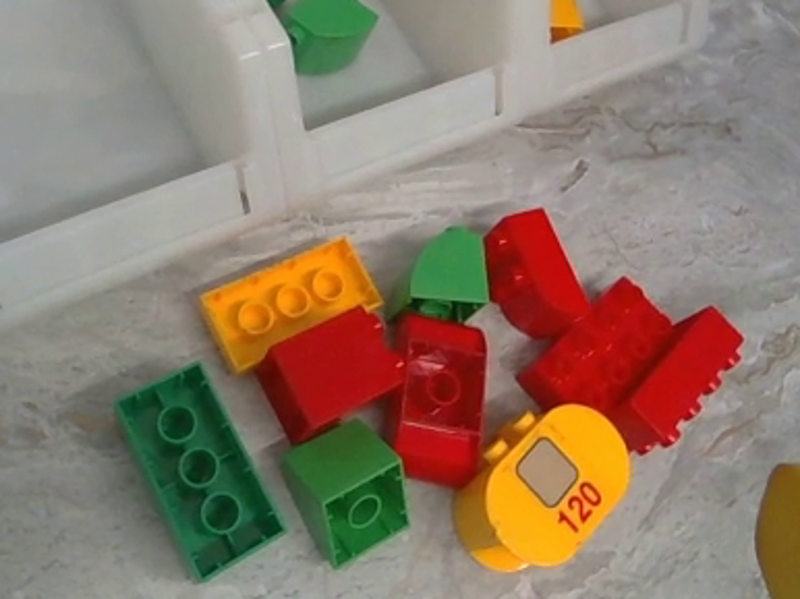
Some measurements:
Q1. So if I just push forward from here, do I pass within 2 inches of the green brick at column 210, row 494? Write 1 for yes and 0 for no.
A1. 0

Q2. How far do the arm's fingertips sit from the orange-yellow brick at column 266, row 307?
A2. approx. 8.4 inches

Q3. tcp to the green brick at column 210, row 494 along the approach axis, how far
A3. approx. 5.1 inches

